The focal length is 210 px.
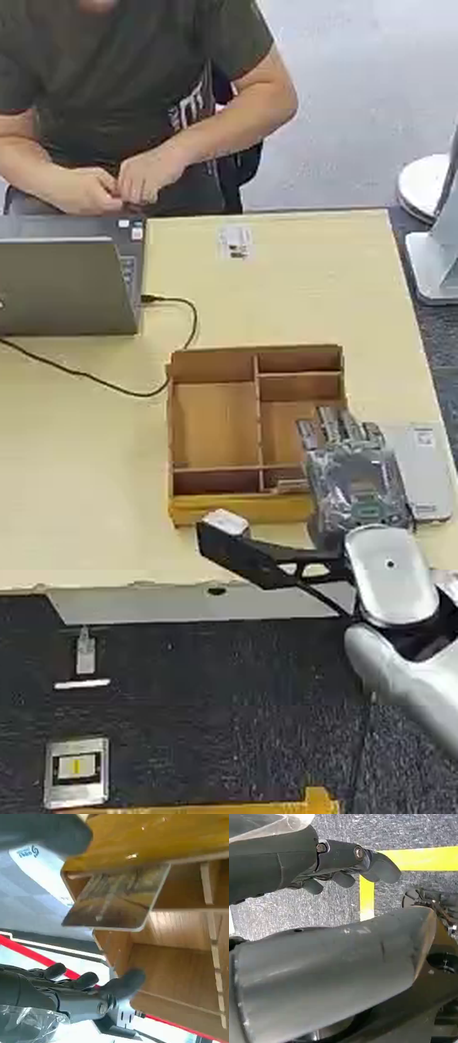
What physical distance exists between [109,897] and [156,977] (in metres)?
0.125

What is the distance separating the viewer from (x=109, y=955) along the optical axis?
211 millimetres

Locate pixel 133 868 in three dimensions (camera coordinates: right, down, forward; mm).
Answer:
(11, -35, 125)

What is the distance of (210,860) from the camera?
0.110 m

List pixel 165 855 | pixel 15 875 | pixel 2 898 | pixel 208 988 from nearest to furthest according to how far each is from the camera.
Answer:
1. pixel 165 855
2. pixel 208 988
3. pixel 15 875
4. pixel 2 898

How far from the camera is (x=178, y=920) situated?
195 mm

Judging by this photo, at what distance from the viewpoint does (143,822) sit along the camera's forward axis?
0.134 m

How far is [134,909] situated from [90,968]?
3.134 meters

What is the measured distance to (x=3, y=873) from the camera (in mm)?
2127

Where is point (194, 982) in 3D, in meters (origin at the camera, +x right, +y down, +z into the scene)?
(0.070, 0.048, 0.197)

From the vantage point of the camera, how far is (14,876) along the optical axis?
6.932 feet

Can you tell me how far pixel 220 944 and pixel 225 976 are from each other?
0.035 meters

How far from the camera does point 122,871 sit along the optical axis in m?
0.130

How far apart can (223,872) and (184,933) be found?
84mm

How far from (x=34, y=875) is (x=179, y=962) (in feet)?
0.627

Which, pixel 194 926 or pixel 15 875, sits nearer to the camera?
pixel 194 926

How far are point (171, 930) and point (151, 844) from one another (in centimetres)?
10.6

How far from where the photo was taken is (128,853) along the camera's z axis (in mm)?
128

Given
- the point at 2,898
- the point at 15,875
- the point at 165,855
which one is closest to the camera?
the point at 165,855

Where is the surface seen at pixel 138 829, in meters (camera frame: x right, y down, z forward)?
(0.015, -0.060, 0.133)

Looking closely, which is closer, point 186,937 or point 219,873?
point 219,873

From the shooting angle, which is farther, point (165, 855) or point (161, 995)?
point (161, 995)

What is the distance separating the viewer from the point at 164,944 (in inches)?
8.88
